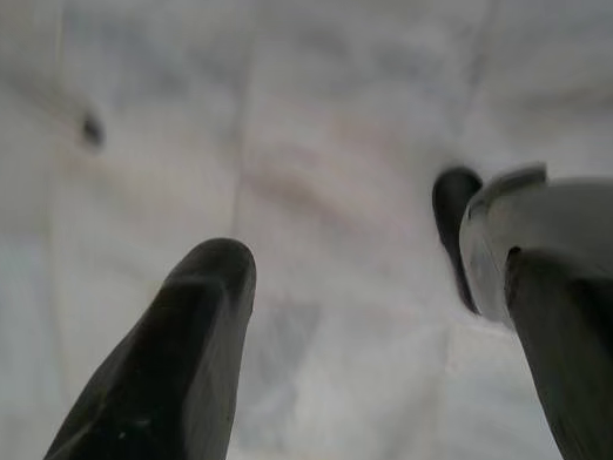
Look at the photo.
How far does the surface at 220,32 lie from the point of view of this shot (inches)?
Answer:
I'd say 25 inches.
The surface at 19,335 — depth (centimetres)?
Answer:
Around 87 centimetres.
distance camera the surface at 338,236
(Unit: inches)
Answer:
Around 25 inches.
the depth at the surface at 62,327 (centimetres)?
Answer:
The depth is 85 centimetres.
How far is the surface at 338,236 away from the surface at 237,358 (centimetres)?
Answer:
Around 56 centimetres, point to point.
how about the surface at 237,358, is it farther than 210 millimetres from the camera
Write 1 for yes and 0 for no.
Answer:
0
